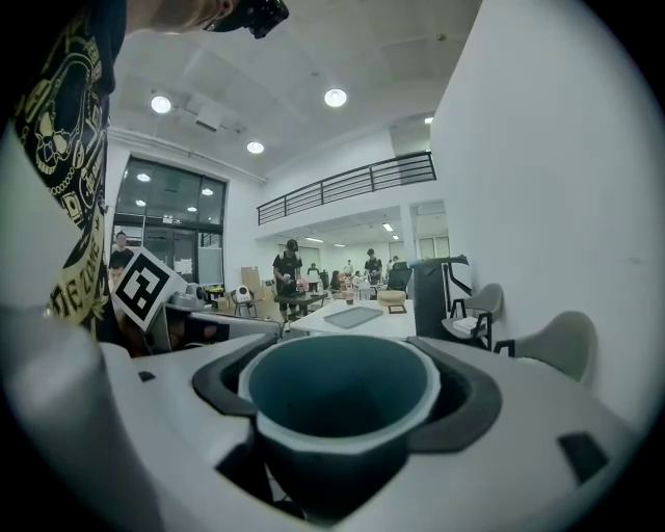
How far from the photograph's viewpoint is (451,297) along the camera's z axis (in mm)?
1519

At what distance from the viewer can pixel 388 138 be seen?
3520 mm

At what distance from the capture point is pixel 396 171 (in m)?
3.411

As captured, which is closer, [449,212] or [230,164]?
[449,212]

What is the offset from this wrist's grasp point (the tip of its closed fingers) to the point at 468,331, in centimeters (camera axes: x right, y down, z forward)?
(107.4, 50.5, 89.1)

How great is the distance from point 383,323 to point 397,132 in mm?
5401

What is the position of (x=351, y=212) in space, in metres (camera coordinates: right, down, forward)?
(0.364, -1.297, 3.840)

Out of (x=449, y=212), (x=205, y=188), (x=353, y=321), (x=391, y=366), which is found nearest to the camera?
(x=391, y=366)

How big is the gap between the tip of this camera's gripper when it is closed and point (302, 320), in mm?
948

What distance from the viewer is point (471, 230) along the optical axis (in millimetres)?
1644

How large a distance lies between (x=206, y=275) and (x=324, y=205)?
177.67 inches

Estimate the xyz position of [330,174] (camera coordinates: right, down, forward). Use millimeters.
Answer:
(-192, -2697, 4328)

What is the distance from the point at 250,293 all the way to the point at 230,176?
4619 millimetres

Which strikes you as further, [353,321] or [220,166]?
[220,166]

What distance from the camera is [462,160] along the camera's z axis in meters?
1.423

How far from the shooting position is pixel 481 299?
1.181 meters

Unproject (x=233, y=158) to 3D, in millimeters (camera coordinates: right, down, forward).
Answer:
(-3724, -3773, 4371)

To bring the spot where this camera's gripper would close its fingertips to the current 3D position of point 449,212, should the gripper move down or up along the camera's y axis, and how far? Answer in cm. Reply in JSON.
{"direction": "up", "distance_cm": 104.0}

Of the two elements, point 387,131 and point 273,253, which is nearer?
point 387,131

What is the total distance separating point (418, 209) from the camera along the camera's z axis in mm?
3675

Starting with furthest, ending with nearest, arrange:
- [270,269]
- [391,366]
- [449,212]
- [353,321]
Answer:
[270,269] → [449,212] → [353,321] → [391,366]

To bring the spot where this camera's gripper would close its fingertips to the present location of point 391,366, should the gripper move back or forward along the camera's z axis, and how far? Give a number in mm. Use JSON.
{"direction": "back", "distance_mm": 26}

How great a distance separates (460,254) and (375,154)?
3.346 meters

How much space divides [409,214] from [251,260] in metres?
5.578

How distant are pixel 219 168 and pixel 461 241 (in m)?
7.271

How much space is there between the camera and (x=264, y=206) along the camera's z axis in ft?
18.760

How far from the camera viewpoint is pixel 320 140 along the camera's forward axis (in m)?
4.309
